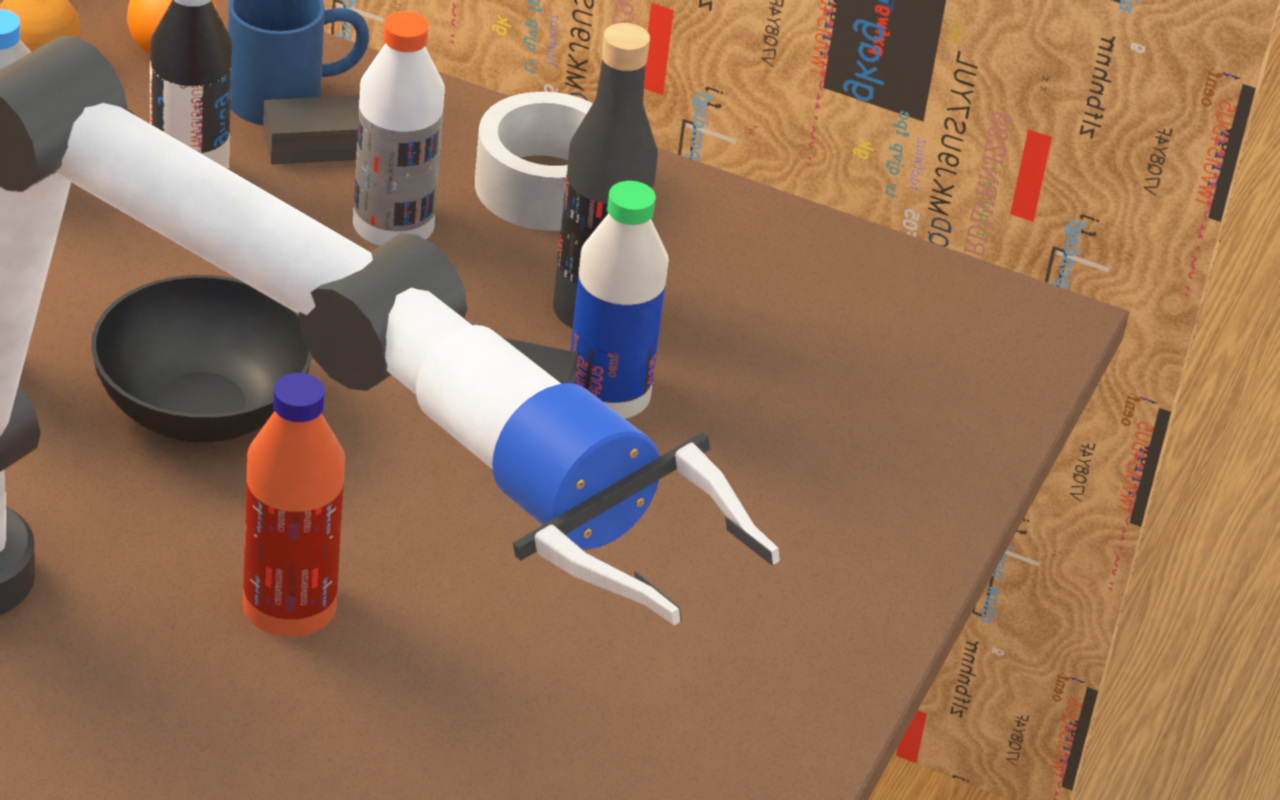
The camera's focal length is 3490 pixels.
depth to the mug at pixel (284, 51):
8.3 feet.
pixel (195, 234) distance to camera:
6.1 feet.
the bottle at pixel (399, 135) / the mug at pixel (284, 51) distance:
0.5 feet.
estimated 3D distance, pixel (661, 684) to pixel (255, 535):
0.9 feet.
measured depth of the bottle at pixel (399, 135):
7.9 feet.
